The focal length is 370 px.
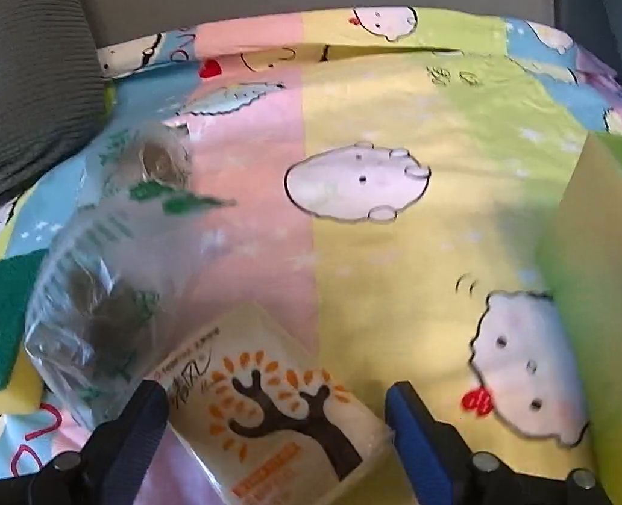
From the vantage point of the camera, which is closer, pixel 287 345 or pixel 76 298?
pixel 76 298

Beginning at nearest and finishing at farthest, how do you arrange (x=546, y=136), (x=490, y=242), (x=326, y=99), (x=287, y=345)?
(x=287, y=345)
(x=490, y=242)
(x=546, y=136)
(x=326, y=99)

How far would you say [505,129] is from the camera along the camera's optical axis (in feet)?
0.784

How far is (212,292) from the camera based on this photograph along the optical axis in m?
0.168

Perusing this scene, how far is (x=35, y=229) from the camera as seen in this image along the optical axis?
0.761 ft

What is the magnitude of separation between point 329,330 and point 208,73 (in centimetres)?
38.1

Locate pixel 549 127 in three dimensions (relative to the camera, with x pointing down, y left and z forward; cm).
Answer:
(-10.6, -19.5, 24.3)

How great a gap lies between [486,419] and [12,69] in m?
0.411

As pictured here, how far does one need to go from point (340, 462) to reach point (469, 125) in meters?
0.241

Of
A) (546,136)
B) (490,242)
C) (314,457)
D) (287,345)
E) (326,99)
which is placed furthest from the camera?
(326,99)

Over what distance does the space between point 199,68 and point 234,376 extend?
40.5 cm

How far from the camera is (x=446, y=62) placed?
32.5 centimetres

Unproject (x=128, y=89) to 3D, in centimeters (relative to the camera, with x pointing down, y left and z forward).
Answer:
(-21.2, 22.1, 39.1)

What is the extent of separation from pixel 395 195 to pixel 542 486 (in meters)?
0.158

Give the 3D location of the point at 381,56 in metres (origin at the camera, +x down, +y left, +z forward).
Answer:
(-0.218, -0.081, 0.363)

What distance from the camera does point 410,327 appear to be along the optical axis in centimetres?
14.4

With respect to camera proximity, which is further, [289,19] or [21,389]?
[289,19]

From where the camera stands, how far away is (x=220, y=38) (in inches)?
14.27

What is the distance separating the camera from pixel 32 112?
9.59 inches

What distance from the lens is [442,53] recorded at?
353 mm

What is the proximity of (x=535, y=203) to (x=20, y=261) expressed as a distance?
0.959 feet

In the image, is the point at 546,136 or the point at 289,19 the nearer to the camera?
the point at 546,136

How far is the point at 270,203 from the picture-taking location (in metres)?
0.206
